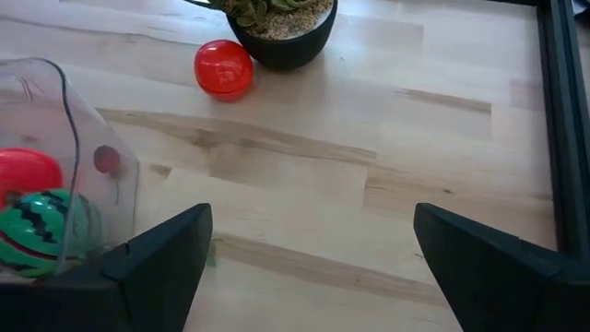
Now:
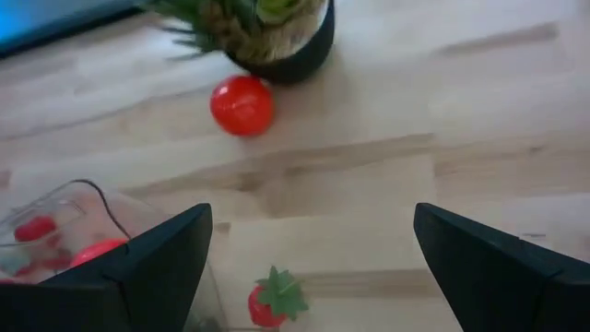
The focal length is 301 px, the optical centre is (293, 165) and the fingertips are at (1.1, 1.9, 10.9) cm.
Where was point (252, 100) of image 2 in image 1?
[236, 68]
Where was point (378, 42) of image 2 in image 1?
[359, 65]
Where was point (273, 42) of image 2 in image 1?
[273, 24]
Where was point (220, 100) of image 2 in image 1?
[207, 56]
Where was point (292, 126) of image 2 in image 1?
[263, 106]
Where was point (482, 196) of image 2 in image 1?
[396, 214]
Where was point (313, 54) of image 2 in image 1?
[303, 50]
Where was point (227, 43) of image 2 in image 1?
[233, 6]
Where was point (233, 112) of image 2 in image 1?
[215, 70]
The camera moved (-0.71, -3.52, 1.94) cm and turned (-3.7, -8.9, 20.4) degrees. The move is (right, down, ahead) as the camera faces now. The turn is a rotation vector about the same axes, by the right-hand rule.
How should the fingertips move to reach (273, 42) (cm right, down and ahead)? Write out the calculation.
Same point in image 1: (273, 24)
Lens distortion: small
With the camera's turn undone = (273, 24) rotated by (3.7, 8.9, -20.4) degrees = (266, 10)
Disparity in y = 10 - 42 = -32 px
Pixels from centre = 10 - 165 = -155 px
Depth = (focal length · move down - pixels from centre · move ahead) / disparity = (301 · (-3.52) - (-155) · 1.94) / (-32) = (-1059.52 - (-300.7)) / (-32) = -758.82 / (-32) = 23.7 cm
Right of the camera = (x - centre x) · depth / focal length = (273 - 293) · 23.7 / 301 = -1.6 cm
Down from the camera = (y - centre y) · depth / focal length = (42 - 165) · 23.7 / 301 = -9.7 cm
Offset = (right, down, depth) - fingertips = (-1.6, -9.7, 23.7) - (1.1, 1.9, 10.9) = (-2.7, -11.6, 12.8) cm
Between the fingers? no
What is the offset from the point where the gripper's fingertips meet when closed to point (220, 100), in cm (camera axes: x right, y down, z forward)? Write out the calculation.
Same point in image 1: (207, 56)
Lens distortion: small
With the camera's turn undone = (207, 56) rotated by (3.7, 8.9, -20.4) degrees = (219, 67)
Disparity in y = 67 - 100 = -33 px
Pixels from centre = 67 - 165 = -98 px
Depth = (focal length · move down - pixels from centre · move ahead) / disparity = (301 · (-3.52) - (-98) · 1.94) / (-33) = (-1059.52 - (-190.12)) / (-33) = -869.4 / (-33) = 26.3 cm
Right of the camera = (x - centre x) · depth / focal length = (220 - 293) · 26.3 / 301 = -6.4 cm
Down from the camera = (y - centre y) · depth / focal length = (100 - 165) · 26.3 / 301 = -5.7 cm
Offset = (right, down, depth) - fingertips = (-6.4, -5.7, 26.3) - (1.1, 1.9, 10.9) = (-7.5, -7.6, 15.4) cm
Between the fingers? no
